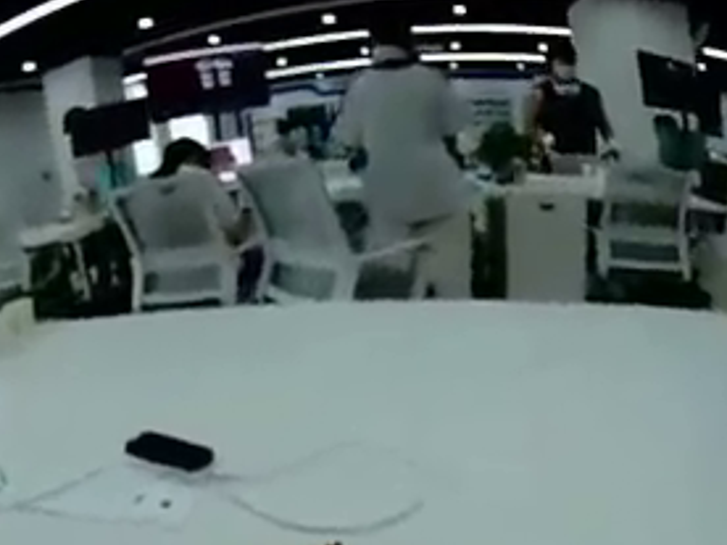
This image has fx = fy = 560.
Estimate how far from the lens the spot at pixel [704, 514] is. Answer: Maybe 391 mm.
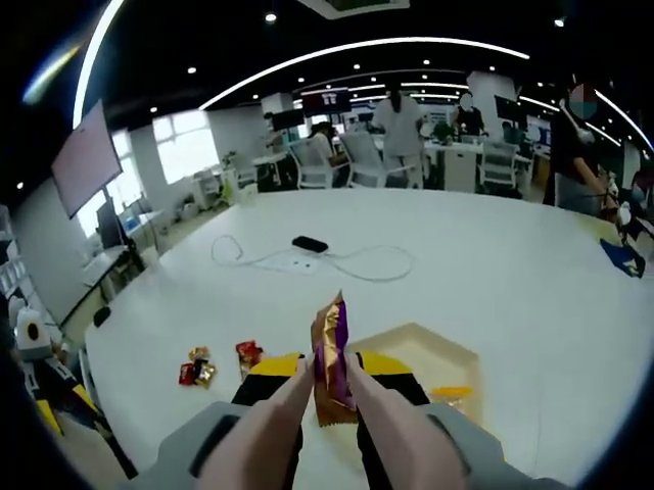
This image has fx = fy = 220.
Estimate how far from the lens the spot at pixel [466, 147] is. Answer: Maybe 2114 mm.
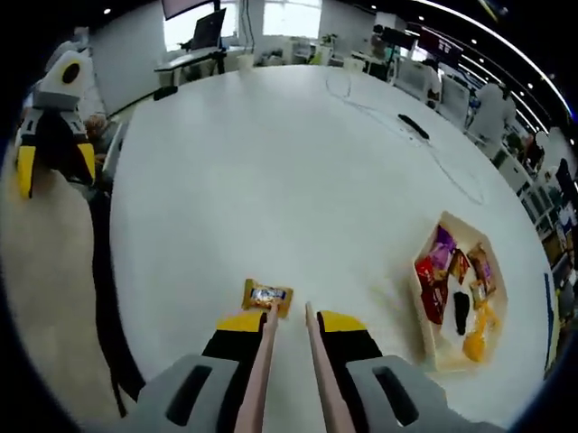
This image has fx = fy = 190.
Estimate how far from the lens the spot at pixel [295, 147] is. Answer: Maybe 292 mm.
